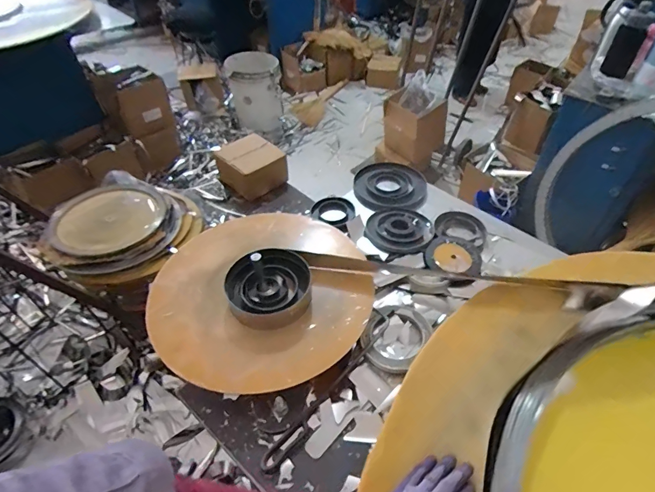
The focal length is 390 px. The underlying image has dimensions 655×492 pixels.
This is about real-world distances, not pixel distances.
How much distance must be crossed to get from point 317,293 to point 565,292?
0.45 meters

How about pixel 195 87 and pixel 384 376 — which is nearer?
pixel 384 376

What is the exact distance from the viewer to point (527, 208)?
168.7cm

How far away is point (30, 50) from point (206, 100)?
1051 millimetres

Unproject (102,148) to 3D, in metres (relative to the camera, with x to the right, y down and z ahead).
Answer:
(-1.115, -0.487, 2.058)

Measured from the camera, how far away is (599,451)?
821 millimetres

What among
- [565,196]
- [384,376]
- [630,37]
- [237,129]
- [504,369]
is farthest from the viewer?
[237,129]

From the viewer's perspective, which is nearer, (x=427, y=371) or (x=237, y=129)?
(x=427, y=371)

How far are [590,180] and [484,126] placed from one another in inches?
40.03

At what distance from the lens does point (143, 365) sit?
59.28 inches

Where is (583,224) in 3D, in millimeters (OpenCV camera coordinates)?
(1108, -93, 1583)

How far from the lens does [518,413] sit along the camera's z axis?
507 mm

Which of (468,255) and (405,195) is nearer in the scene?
(468,255)

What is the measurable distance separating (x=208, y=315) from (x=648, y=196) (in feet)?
6.50

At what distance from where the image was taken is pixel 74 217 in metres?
1.34

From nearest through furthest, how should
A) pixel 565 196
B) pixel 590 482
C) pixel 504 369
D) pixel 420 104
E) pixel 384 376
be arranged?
pixel 504 369 → pixel 384 376 → pixel 590 482 → pixel 565 196 → pixel 420 104

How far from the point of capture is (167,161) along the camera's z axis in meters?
2.42

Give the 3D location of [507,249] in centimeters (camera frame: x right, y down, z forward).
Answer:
(41.1, 0.9, 85.2)

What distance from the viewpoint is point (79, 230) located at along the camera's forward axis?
1.35 metres

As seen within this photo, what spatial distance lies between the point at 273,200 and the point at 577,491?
157.0cm

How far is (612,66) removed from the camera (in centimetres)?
134.3

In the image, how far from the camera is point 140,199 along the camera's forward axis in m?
1.44

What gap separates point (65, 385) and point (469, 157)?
1930 mm
